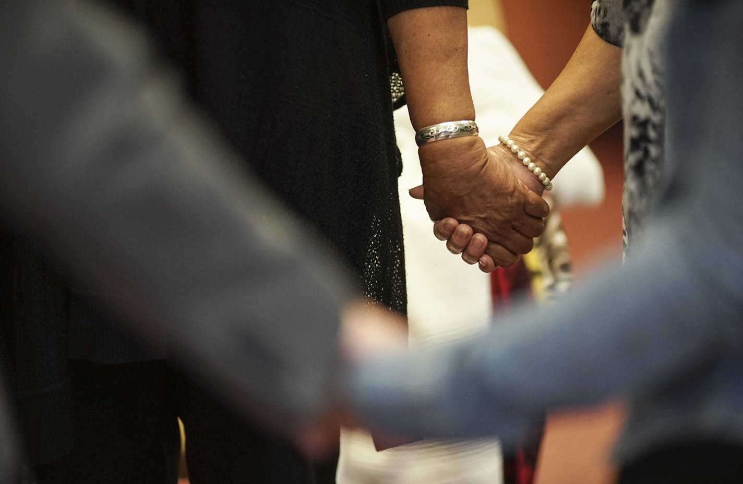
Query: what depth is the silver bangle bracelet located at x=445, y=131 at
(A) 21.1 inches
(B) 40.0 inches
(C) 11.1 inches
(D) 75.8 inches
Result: (B)
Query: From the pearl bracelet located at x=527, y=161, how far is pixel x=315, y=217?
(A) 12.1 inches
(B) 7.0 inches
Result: (A)
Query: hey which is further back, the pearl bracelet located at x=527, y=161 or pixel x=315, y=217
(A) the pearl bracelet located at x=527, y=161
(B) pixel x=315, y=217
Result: (A)
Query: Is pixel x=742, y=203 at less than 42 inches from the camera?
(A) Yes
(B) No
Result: (A)
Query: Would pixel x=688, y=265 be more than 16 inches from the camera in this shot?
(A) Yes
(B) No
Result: (A)
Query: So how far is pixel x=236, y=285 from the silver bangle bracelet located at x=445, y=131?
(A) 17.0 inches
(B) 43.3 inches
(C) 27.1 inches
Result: (A)
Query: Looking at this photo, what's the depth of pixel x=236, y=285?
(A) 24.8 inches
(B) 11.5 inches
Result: (A)
